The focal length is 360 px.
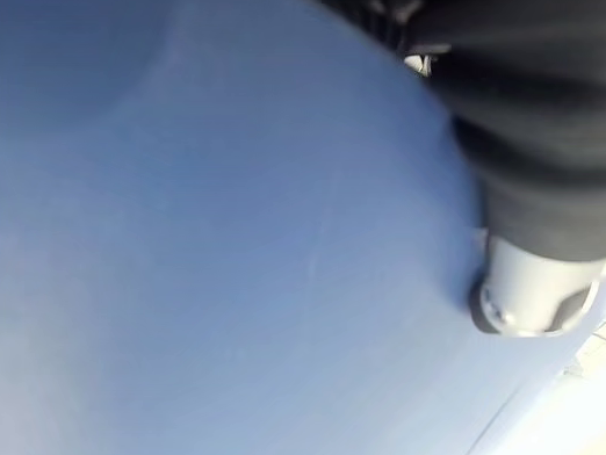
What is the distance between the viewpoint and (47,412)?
7.6cm

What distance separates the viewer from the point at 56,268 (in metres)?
0.067

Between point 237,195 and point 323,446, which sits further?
point 323,446

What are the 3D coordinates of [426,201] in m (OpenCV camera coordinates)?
(0.032, -0.007, 0.092)

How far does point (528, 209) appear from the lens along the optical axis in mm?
81

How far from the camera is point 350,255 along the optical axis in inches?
3.51

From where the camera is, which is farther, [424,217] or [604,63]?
[424,217]

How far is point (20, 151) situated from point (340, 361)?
3.28 inches

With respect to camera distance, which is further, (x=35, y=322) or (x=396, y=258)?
(x=396, y=258)

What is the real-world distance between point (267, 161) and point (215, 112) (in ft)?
0.043

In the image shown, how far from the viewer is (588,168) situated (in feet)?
0.218

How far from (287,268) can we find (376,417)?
73 mm

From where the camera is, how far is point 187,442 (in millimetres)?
92

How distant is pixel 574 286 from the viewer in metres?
0.093

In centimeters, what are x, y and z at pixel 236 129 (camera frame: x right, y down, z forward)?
(-1.2, -1.8, 6.9)

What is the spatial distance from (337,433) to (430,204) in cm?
7.7

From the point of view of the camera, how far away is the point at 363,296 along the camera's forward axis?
9.5 cm

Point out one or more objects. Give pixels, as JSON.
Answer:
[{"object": "blue cover", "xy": [184, 254]}]
